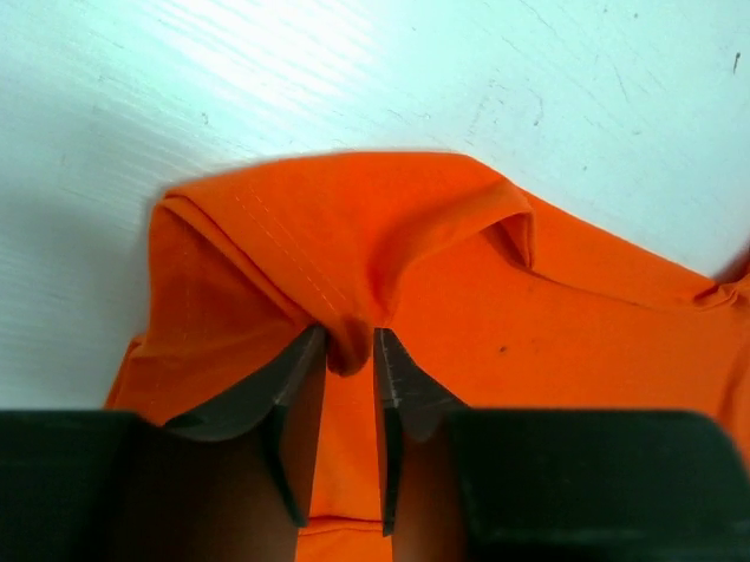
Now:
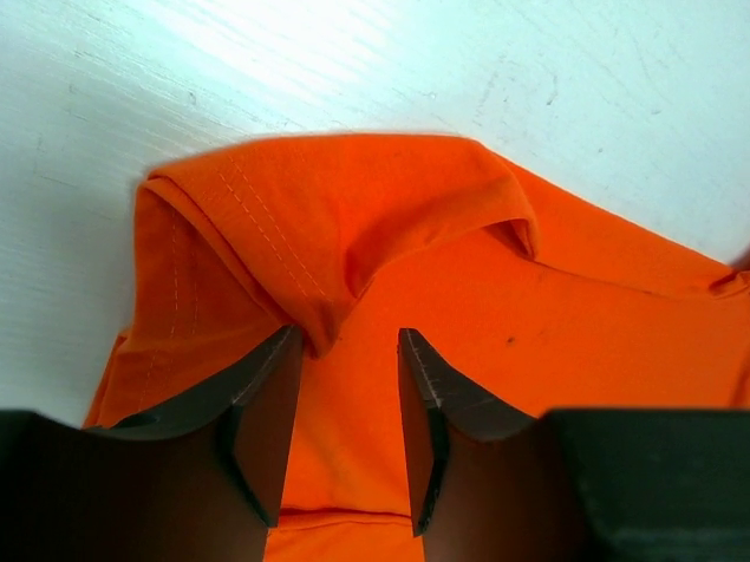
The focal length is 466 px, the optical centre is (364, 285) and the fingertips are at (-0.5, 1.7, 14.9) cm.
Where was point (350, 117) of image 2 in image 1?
[350, 136]
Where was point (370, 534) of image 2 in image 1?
[368, 541]
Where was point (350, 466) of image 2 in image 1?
[348, 474]
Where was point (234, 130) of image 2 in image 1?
[242, 148]
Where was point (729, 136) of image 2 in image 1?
[706, 156]
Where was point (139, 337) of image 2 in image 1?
[153, 342]
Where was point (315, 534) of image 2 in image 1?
[315, 540]
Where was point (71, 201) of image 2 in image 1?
[89, 213]
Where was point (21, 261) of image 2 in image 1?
[41, 270]
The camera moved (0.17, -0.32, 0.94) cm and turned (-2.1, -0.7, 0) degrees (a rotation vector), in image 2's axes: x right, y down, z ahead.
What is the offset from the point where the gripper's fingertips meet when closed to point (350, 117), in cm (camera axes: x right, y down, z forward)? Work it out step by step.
Match in image 1: (350, 136)
Lens distortion: small
With the camera's turn undone = (350, 136) rotated by (2.1, 0.7, 0) degrees = (356, 117)
Parallax in x = 356 − 350 = 6 px, too small to triangulate
Estimated depth ≈ 15.9 cm
Right of the camera = (x − centre x) × depth / focal length = (350 − 364) × 15.9 / 466 = -0.5 cm
Down from the camera = (y − centre y) × depth / focal length = (117 − 285) × 15.9 / 466 = -5.7 cm
From the fingertips = (right, down, depth) − fingertips = (-0.5, -5.7, 15.9) − (-0.5, 1.7, 14.9) = (0.0, -7.4, 1.0) cm
Between the fingers? no
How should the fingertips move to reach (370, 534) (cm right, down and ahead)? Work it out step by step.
Match in image 1: (368, 541)
Lens distortion: small
With the camera's turn undone = (368, 541) rotated by (2.1, 0.7, 0) degrees = (374, 519)
Parallax in y = 519 − 534 = -15 px
Pixels from centre = 519 − 285 = 234 px
Depth = (focal length × move down − pixels from centre × move ahead) / parallax = (466 × (-0.32) − 234 × 0.94) / (-15) = (-149.12 − 219.96) / (-15) = -369.08 / (-15) = 24.6 cm
Right of the camera ≈ 0.3 cm
Down from the camera ≈ 13.3 cm
From the fingertips = (right, down, depth) − fingertips = (0.3, 13.3, 24.6) − (-0.5, 1.7, 14.9) = (0.8, 11.6, 9.7) cm
Between the fingers? no
